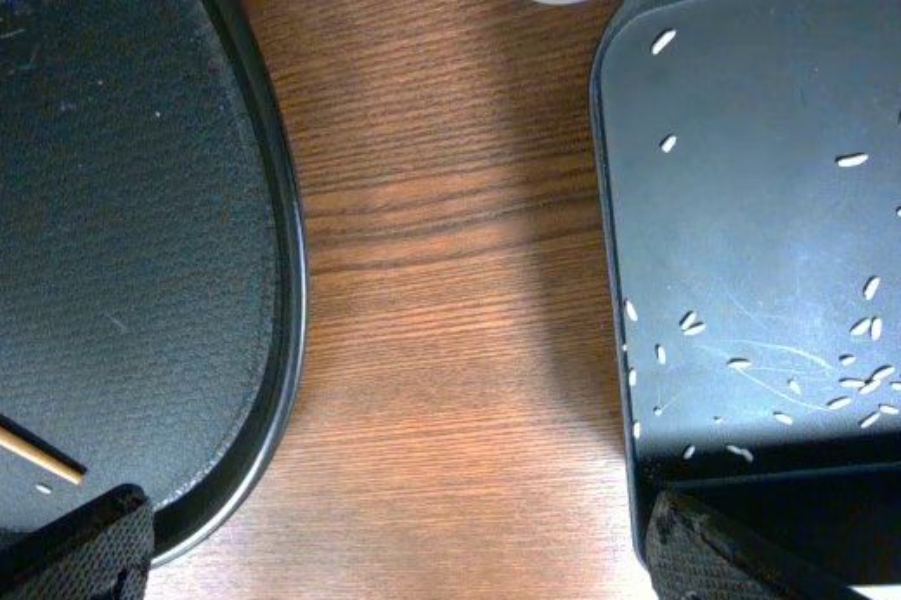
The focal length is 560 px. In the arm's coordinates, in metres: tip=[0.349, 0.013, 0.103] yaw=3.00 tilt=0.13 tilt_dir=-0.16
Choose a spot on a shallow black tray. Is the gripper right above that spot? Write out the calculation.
Shallow black tray: pixel (754, 231)
Spot straight below the gripper: (439, 280)
Error right in the image ≈ 0.096 m
Error up in the image ≈ 0.023 m
Image right, in the arm's axes = (cos(yaw), sin(yaw)) = (cos(3.00), sin(3.00)) = (-0.990, 0.141)
Image up, in the arm's axes = (-sin(yaw), cos(yaw)) = (-0.141, -0.990)
Move = error right · image right + error up · image up = 0.096 · (-0.990, 0.141) + 0.023 · (-0.141, -0.990) = (-0.098, -0.009) m
Target = tip + move = (0.349, 0.013) + (-0.098, -0.009) = (0.251, 0.004) m
Length of the move = √((-0.098)² + (-0.009)²) = 0.098 m
Lined up (within 0.02 m)? 0.098 ≥ 0.02, so no
